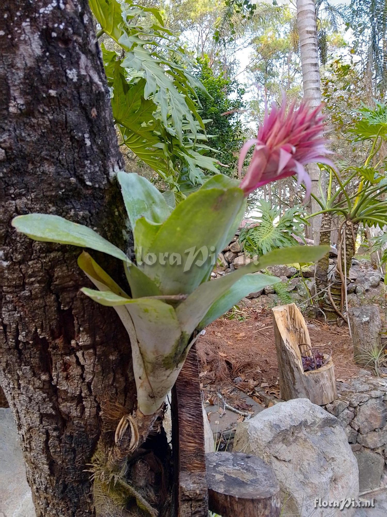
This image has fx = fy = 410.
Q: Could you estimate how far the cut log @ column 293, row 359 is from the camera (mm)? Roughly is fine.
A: 2272 mm
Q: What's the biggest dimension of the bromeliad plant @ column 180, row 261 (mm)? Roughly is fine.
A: 606 mm
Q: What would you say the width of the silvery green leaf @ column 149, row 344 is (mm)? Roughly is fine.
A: 93 mm
